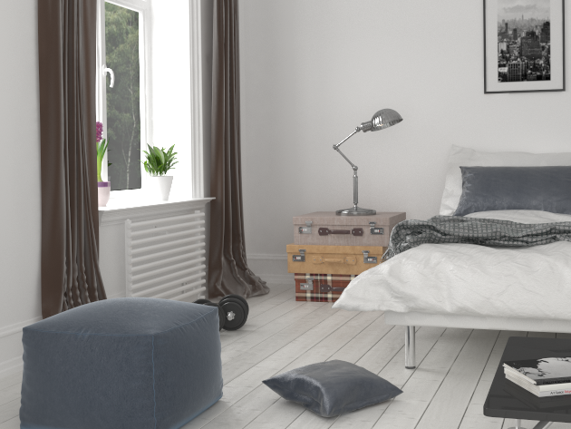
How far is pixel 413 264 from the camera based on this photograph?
3.42m

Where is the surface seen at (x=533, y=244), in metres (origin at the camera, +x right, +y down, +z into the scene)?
(1.13, 0.14, 3.62)

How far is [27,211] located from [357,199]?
2275 mm

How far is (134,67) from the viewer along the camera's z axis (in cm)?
529

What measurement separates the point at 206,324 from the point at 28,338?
600mm

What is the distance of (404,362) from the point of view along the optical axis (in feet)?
12.0

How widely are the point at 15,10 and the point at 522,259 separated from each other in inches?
97.7

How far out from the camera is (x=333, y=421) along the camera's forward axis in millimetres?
2879

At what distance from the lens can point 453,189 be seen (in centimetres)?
521

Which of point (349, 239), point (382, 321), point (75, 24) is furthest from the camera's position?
point (349, 239)

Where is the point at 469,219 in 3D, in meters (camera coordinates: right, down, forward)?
(0.90, 0.02, 3.91)

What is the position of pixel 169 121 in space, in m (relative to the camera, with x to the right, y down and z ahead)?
(-0.76, -0.62, 5.39)

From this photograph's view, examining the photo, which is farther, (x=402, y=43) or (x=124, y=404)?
(x=402, y=43)

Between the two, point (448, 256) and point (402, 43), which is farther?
point (402, 43)

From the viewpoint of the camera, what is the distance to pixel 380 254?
16.6 feet

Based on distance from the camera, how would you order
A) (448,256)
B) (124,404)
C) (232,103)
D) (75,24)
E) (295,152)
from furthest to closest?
1. (295,152)
2. (232,103)
3. (75,24)
4. (448,256)
5. (124,404)

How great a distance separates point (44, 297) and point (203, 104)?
2.02 meters

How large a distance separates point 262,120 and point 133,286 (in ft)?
6.74

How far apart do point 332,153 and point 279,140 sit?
423mm

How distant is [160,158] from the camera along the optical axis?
5.08m

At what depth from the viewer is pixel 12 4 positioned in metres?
3.64

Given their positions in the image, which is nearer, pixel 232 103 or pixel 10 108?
pixel 10 108

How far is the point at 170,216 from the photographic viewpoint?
16.5 feet
